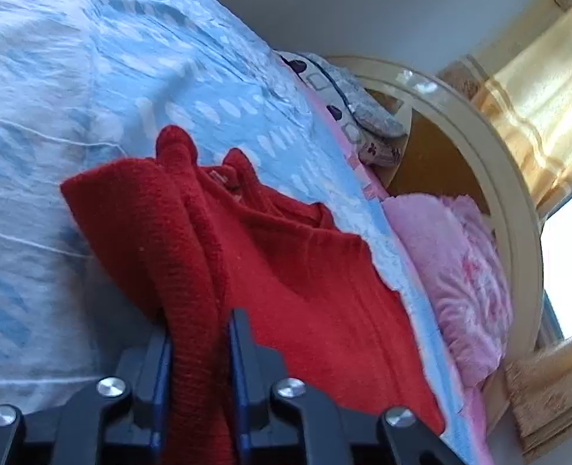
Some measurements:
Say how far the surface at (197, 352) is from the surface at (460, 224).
110.7 centimetres.
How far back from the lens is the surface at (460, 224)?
103.9 centimetres.
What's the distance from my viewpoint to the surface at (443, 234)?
94.5 centimetres.
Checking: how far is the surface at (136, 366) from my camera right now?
8.2 centimetres.
